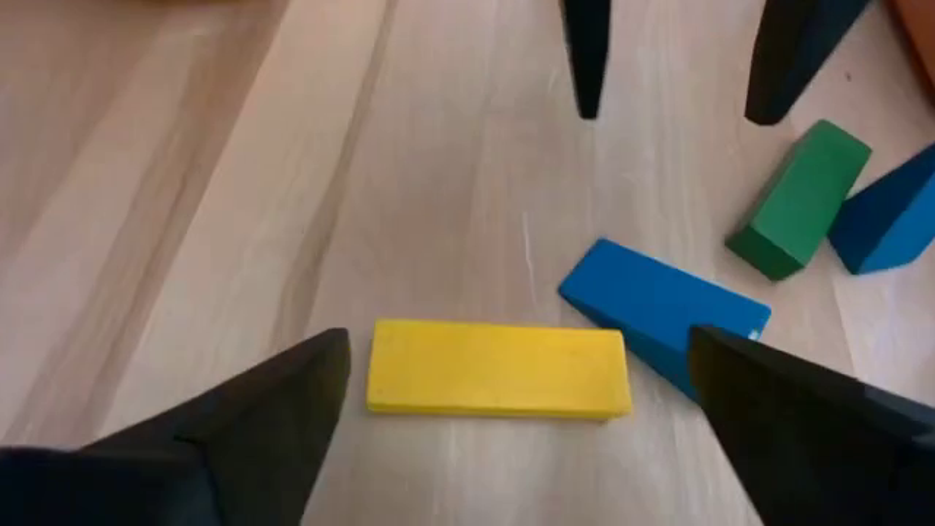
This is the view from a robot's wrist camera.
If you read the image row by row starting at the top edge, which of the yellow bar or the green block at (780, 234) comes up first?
The green block
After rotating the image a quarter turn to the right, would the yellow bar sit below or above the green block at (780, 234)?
Above
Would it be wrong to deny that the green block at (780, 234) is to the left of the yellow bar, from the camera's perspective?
No
